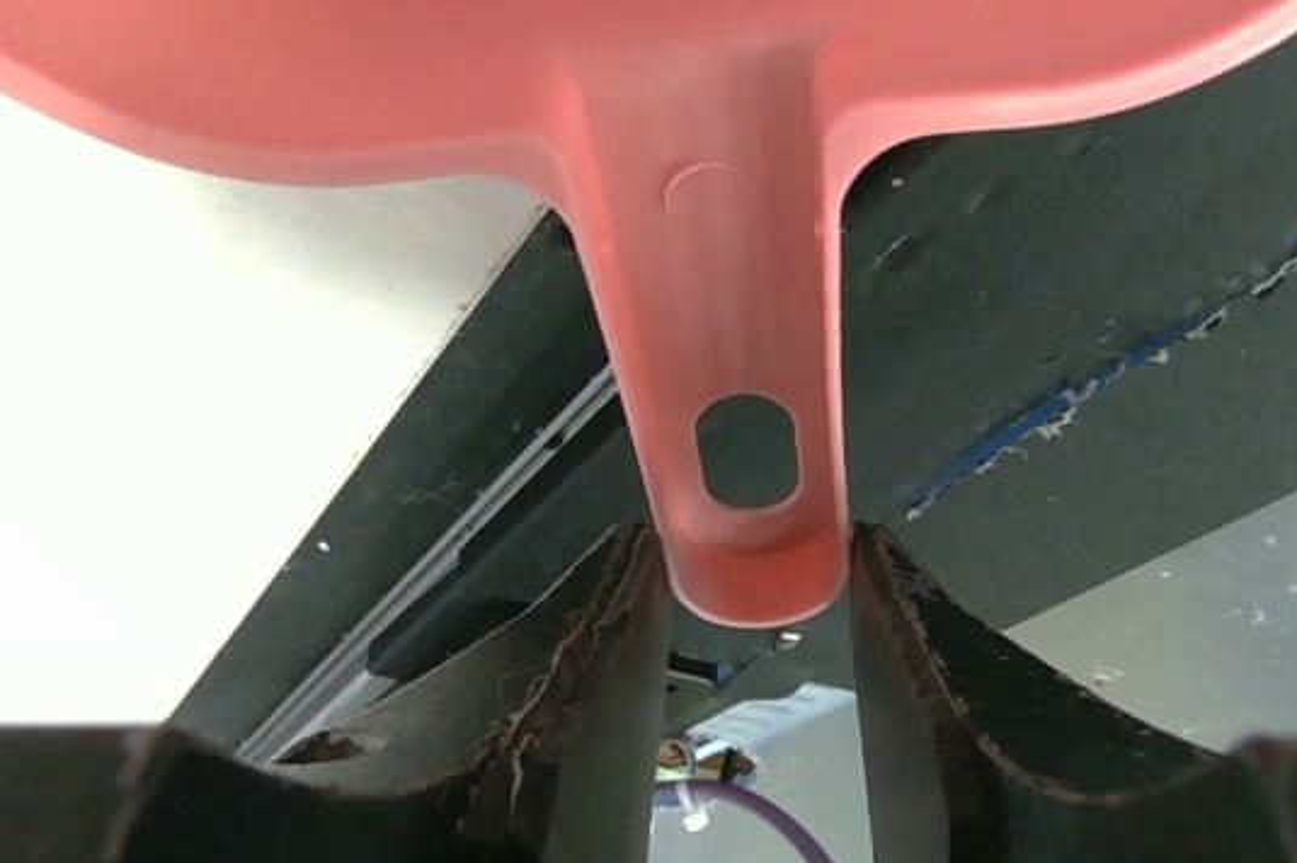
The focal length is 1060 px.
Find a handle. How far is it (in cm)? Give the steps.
Location: (701, 214)
Edge pixels: (607, 338), (837, 333)
Apparent span = √((837 - 607)² + (338 - 333)²) = 230 px
Actual span ≈ 2.6 cm
Depth = focal length · actual span / apparent span = 1060 · 2.6 / 230 = 12.0 cm
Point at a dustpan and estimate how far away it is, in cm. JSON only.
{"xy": [646, 18], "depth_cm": 10.3}
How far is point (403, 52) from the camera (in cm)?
10.4
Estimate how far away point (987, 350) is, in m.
0.18
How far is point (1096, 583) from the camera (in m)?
0.25
